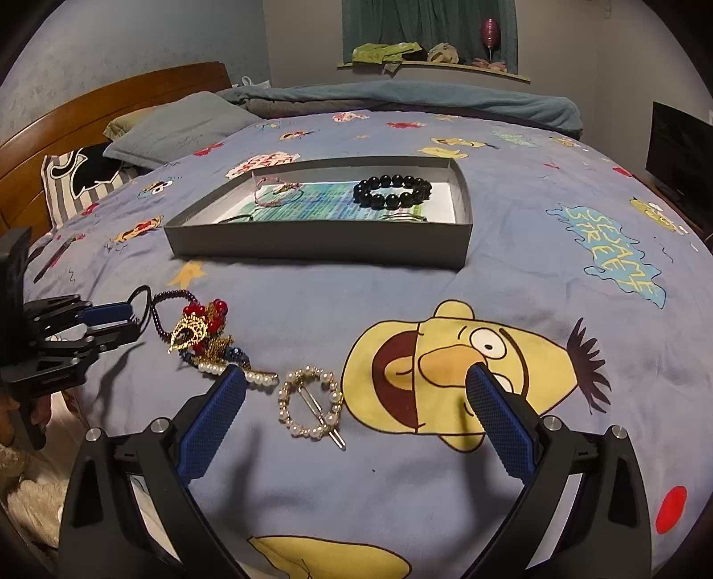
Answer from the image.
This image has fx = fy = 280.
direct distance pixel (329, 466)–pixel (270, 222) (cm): 16.7
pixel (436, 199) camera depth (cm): 27.6
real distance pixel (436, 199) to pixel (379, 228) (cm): 13.7
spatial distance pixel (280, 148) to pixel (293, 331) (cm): 60.9
